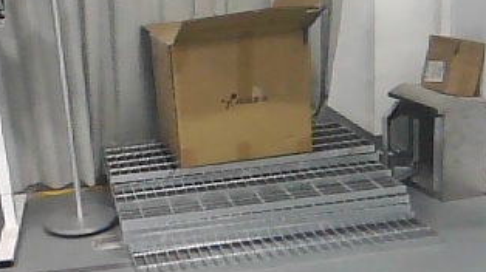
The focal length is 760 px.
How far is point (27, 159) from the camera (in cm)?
325.5
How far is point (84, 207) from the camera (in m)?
3.008
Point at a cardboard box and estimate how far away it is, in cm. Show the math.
Location: (452, 68)
Edges: (426, 61), (482, 71)
Apparent size = √((482 - 426)² + (71 - 61)²) = 57 px
True size ≈ 20.6 cm
Depth = focal length · true size / apparent size = 760 · 20.6 / 57 = 274.7 cm
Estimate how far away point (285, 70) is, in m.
2.684
